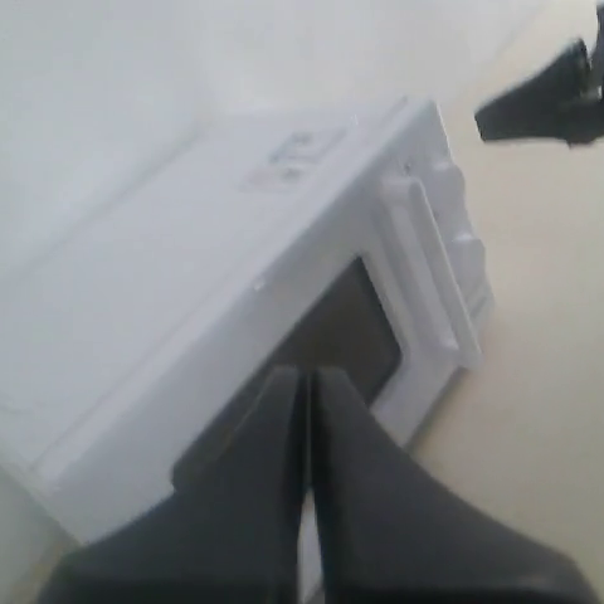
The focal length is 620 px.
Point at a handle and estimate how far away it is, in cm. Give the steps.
Pixel: (405, 195)
Edges: (414, 279), (450, 266)
Span in pixels = √((450 - 414)² + (279 - 266)²) = 38 px
Real span ≈ 3.1 cm
Distance = focal length × real span / span in pixels = 620 × 3.1 / 38 = 50.6 cm
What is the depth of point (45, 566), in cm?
65.0
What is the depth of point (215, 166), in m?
0.63
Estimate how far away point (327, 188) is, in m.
0.47
